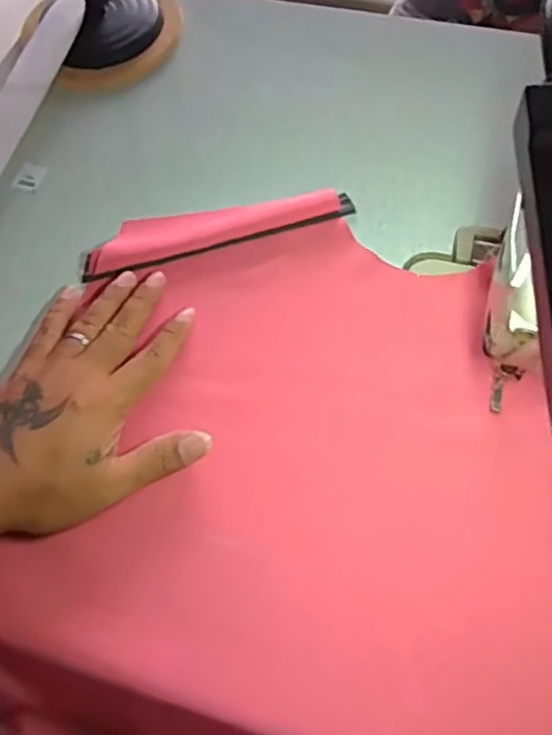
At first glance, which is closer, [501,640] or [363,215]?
[501,640]

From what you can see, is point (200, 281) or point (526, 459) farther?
point (200, 281)

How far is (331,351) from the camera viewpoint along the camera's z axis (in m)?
0.442

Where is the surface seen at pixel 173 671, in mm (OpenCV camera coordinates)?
(-58, 165, 407)

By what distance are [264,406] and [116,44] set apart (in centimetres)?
34.9

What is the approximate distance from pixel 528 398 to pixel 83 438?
259 millimetres

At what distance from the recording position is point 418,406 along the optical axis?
0.426 meters

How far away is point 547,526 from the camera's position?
0.397m

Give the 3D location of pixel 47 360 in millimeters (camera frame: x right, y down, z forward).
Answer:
(-143, -6, 417)

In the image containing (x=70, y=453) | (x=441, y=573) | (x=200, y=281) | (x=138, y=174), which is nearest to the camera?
(x=70, y=453)

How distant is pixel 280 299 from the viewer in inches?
18.02

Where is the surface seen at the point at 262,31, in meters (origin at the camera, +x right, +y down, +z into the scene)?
(-0.013, -0.303, 0.560)

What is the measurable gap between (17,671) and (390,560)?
0.703 ft

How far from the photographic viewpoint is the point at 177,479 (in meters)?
0.416

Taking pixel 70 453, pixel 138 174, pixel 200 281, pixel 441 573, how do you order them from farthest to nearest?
pixel 138 174 → pixel 200 281 → pixel 441 573 → pixel 70 453

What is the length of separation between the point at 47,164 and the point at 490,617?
1.430ft

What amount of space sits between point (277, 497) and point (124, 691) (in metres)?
0.131

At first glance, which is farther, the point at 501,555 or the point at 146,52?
the point at 146,52

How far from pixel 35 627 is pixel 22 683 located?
0.103 feet

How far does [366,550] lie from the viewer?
42.6 centimetres

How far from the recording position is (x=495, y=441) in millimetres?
413

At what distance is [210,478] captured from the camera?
421 mm

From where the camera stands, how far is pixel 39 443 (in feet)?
1.228
